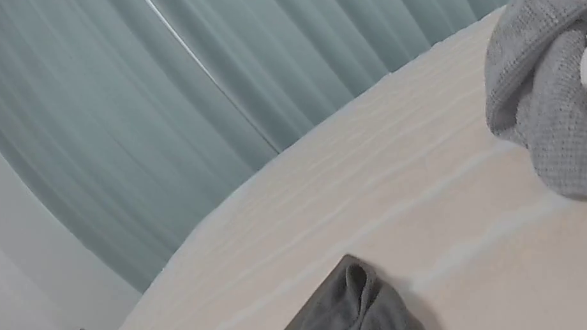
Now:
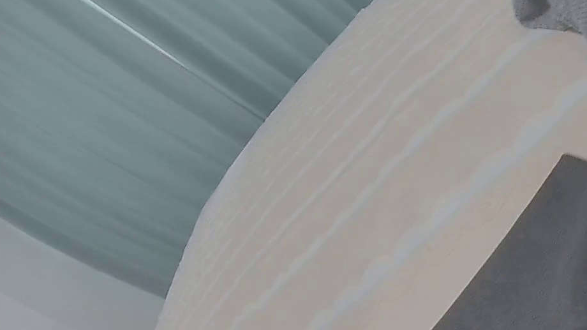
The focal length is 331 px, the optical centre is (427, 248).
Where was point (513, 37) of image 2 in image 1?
[482, 144]
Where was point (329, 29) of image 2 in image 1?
[359, 83]
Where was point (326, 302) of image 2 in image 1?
out of view
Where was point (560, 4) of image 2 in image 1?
[523, 122]
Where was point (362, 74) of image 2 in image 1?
[358, 141]
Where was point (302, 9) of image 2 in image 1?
[338, 59]
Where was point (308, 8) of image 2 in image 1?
[343, 59]
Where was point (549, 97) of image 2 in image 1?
[481, 223]
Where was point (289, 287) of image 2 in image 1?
out of view
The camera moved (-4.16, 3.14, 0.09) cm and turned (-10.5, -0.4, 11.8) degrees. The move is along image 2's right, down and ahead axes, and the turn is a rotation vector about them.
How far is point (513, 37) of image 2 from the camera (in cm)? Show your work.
In image 1: (482, 144)
Lens distortion: too large to triangulate
Depth ≈ 20.7 cm
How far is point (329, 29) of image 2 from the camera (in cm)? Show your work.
In image 1: (359, 83)
Lens distortion: too large to triangulate
Depth ≈ 106.3 cm
